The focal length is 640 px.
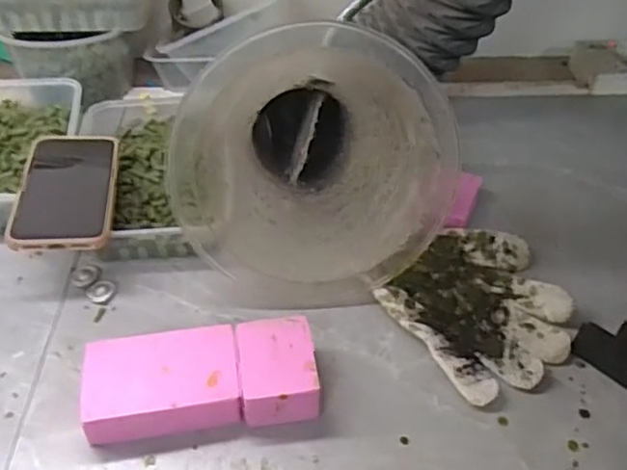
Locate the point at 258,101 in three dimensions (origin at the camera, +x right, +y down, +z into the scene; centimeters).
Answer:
(-4.7, -11.2, 53.5)

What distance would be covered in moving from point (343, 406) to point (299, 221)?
175mm

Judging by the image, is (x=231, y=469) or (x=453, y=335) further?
(x=453, y=335)

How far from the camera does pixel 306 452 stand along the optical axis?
43.9cm

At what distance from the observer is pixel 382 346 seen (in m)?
0.508

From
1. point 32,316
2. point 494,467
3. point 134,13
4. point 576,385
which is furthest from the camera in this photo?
point 134,13

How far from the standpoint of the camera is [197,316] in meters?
0.534

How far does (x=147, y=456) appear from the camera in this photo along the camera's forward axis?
1.433ft

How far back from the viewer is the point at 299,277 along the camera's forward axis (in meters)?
0.528

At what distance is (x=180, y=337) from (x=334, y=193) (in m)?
0.200

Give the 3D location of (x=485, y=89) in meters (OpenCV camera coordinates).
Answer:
(0.224, -0.190, 0.828)

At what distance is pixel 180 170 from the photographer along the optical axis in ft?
1.564

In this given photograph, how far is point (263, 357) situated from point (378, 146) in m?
0.210

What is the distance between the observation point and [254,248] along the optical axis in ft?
1.785

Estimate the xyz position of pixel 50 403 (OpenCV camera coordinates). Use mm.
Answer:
(-195, 125, 471)

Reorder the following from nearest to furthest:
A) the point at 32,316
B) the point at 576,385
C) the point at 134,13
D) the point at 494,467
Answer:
the point at 494,467 < the point at 576,385 < the point at 32,316 < the point at 134,13

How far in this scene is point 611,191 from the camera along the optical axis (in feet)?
2.192

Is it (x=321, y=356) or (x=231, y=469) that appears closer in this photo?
(x=231, y=469)

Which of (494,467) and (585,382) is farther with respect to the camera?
(585,382)

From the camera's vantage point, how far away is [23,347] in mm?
509

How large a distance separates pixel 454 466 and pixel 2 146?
1.714 ft

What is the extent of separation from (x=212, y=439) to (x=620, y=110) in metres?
0.661

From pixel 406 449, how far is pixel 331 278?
15.2 centimetres
